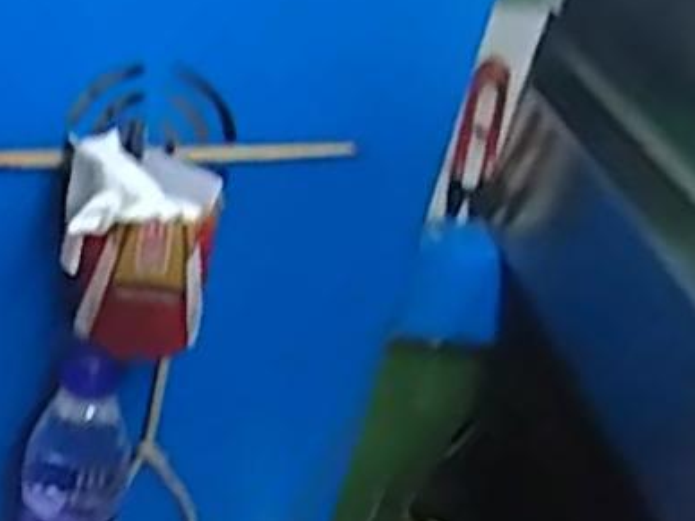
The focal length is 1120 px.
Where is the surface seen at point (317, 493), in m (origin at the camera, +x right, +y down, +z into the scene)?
(-0.021, 0.158, 0.763)

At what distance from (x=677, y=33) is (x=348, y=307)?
0.788ft

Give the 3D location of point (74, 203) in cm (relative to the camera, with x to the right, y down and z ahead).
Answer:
(-13.5, -2.9, 54.7)

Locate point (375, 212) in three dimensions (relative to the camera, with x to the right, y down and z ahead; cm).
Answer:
(1.1, -2.5, 67.1)

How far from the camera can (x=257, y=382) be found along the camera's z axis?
751 mm

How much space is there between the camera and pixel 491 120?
668 millimetres

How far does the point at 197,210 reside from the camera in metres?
0.552

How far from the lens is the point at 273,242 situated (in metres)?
0.707

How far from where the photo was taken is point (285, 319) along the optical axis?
72.8cm

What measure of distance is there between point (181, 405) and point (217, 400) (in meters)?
0.026

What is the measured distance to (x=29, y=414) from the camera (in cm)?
72.4

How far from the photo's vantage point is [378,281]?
69.0 centimetres

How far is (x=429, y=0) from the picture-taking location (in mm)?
607

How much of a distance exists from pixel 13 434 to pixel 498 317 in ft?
1.049

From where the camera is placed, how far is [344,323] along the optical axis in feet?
2.350
